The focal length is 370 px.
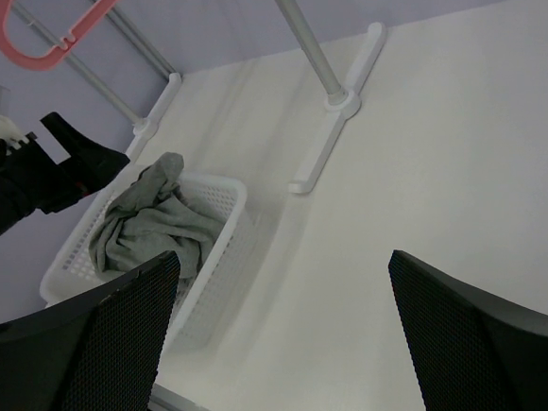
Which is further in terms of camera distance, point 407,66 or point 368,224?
point 407,66

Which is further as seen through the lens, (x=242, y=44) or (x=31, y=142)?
(x=242, y=44)

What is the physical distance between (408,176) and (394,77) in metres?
0.208

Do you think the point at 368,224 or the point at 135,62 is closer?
the point at 368,224

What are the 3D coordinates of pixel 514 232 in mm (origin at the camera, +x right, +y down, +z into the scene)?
(263, 30, 392)

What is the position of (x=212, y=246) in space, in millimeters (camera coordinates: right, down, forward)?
(-94, 62, 568)

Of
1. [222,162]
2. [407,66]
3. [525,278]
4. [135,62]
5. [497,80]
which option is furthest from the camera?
[135,62]

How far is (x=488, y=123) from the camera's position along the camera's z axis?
478mm

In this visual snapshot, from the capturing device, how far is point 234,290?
0.543m

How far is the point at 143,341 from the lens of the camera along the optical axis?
11.3cm

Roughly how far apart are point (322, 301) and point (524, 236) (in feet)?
0.787

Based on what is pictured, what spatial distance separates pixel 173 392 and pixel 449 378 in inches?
19.78

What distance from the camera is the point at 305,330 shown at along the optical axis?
45.7 centimetres

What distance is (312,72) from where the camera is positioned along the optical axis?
733 millimetres

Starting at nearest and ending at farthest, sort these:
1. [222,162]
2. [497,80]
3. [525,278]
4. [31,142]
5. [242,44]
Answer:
[525,278], [31,142], [497,80], [222,162], [242,44]

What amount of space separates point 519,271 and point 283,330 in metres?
0.277

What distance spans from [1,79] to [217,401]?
0.721 meters

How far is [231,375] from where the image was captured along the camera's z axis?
476 mm

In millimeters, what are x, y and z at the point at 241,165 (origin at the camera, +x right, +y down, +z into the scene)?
(-60, -73, 690)

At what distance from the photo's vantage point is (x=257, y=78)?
82.3 cm

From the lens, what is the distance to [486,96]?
0.500 metres

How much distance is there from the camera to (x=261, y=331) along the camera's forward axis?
48.7 centimetres
